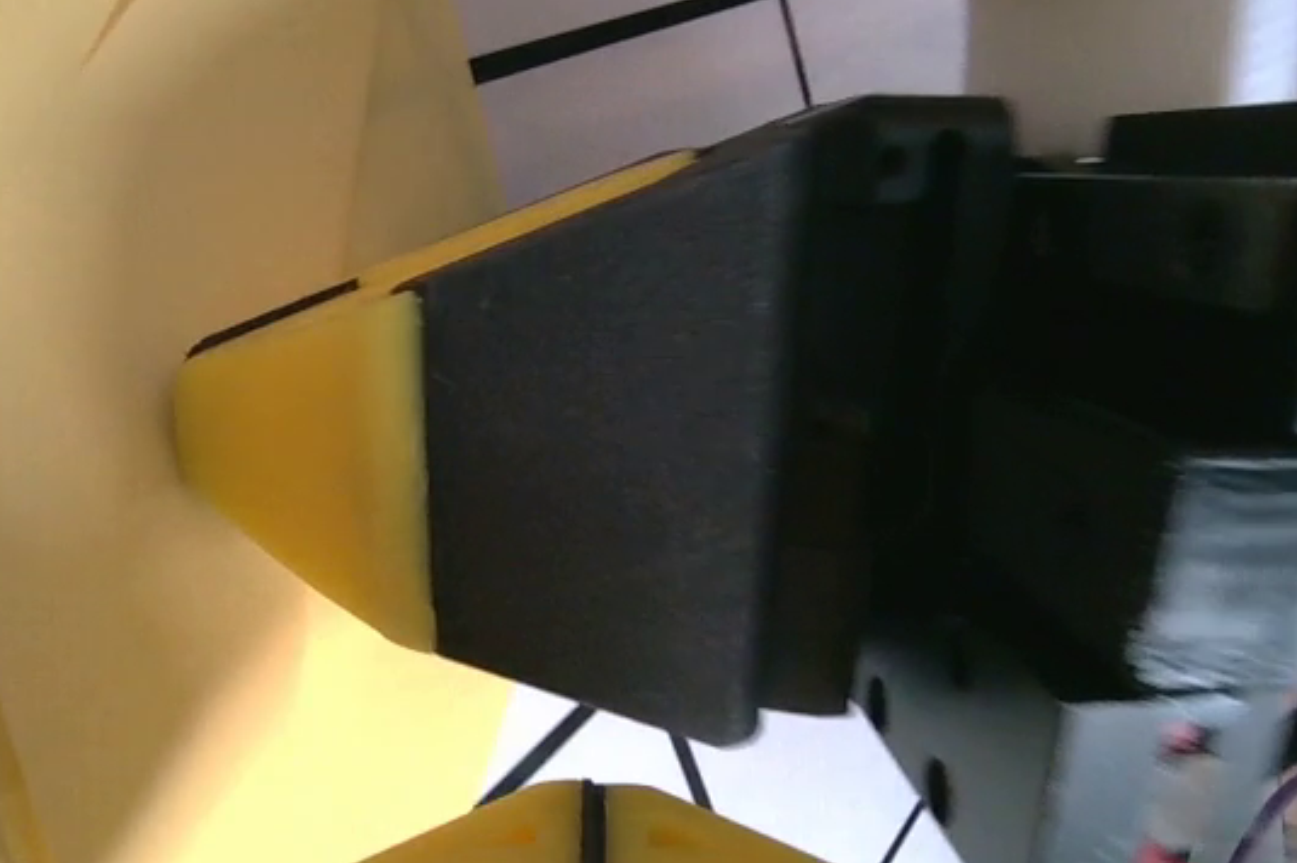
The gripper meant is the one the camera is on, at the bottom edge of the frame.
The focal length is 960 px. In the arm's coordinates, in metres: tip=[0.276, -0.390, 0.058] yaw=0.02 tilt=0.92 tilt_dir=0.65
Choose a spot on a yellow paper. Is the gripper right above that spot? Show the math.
Yellow paper: at (221, 740)
Where the gripper would land: (324, 743)
Offset right in the picture ≈ -0.015 m
Offset up in the picture ≈ 0.003 m
Picture right, in the arm's axes = (cos(yaw), sin(yaw)) = (cos(0.02), sin(0.02)) = (1.000, 0.020)
Picture up, in the arm's axes = (-sin(yaw), cos(yaw)) = (-0.020, 1.000)
Move = offset right × picture right + offset up × picture up = -0.015 × (1.000, 0.020) + 0.003 × (-0.020, 1.000) = (-0.015, 0.003) m
Goal = tip + move = (0.276, -0.390) + (-0.015, 0.003) = (0.261, -0.387) m
Distance to move = √((-0.015)² + 0.003²) = 0.015 m
Lined up (within 0.02 m)? 0.015 < 0.02, so yes
